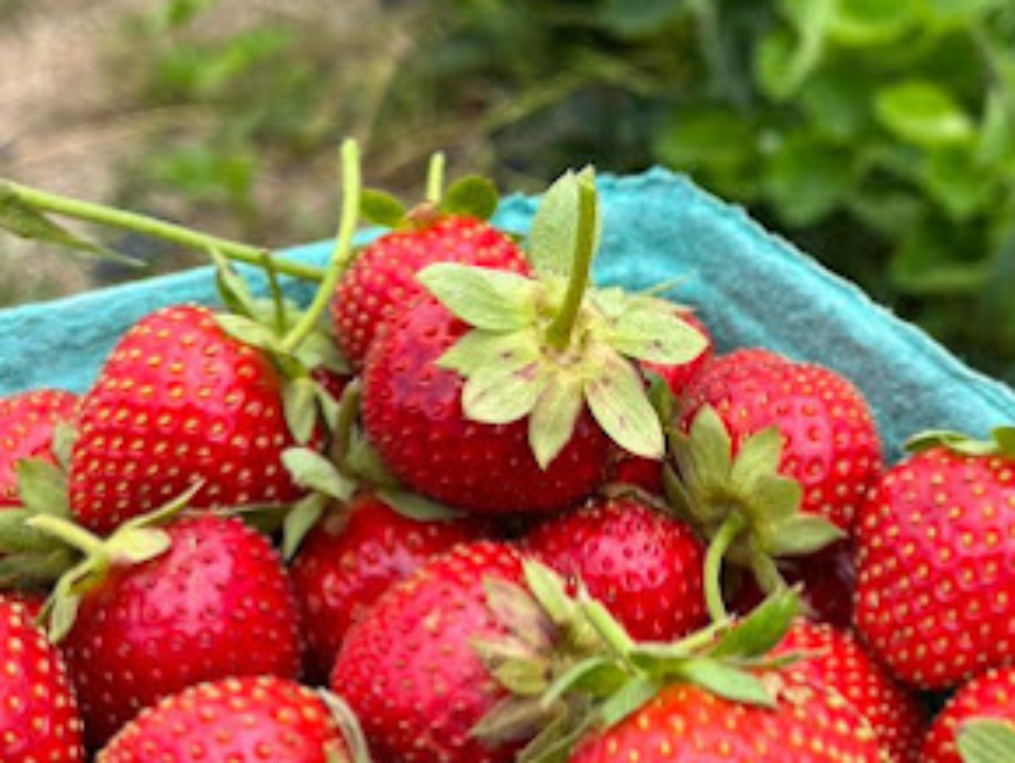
The image puts the green calyx at x=607, y=670 at a depth of 0.277 m.
The distance of the thin green stem at x=337, y=250 from the green calyx at x=607, y=670 is about 0.064 m.
The camera sees the point at x=764, y=271 at a depth of 0.349 m.
The distance between the lens and the point at x=586, y=355 is 0.297 m.
The thin green stem at x=337, y=250 sits 0.319 m from the camera.
The Euclidean distance from the point at x=638, y=250 to the point at x=586, y=355 measures 0.065 m.
Along the camera's viewing axis, the point at x=638, y=250 is 0.361 m out.
